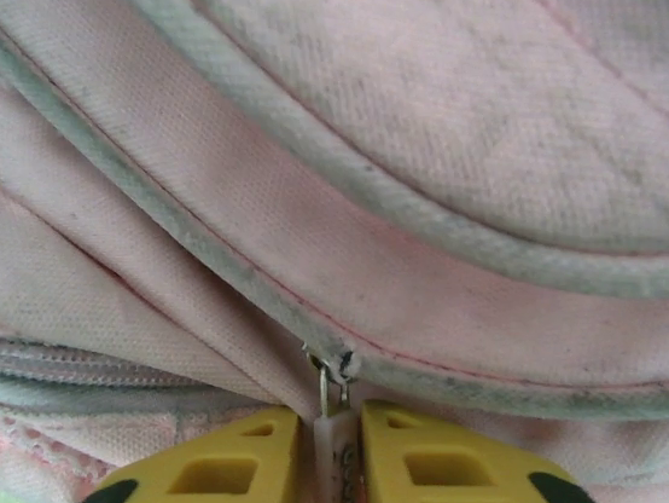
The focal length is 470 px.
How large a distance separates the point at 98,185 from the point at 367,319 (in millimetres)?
46

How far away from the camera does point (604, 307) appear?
6.6 centimetres

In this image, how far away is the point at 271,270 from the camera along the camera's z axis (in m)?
0.067

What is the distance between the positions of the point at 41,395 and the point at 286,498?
5.2 centimetres

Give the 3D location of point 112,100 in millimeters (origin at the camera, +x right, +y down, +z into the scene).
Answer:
(-29, -20, 60)

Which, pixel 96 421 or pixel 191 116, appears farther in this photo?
pixel 96 421

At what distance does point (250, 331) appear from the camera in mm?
76

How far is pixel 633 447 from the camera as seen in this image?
78 millimetres

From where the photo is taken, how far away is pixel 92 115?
0.061 m

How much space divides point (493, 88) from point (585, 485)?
0.071 m

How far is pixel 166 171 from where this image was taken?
63 millimetres

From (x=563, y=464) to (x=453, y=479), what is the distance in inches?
0.88

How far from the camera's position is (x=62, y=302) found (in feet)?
0.246

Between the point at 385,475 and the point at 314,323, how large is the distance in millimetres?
23

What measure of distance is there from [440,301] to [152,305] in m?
0.046

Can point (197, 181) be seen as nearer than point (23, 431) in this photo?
Yes

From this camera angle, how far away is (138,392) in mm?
85

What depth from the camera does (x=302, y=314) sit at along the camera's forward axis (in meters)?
0.067

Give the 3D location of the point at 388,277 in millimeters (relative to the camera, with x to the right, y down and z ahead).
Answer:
(8, 4, 67)

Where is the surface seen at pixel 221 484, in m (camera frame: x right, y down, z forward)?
(-0.018, 0.036, 0.072)
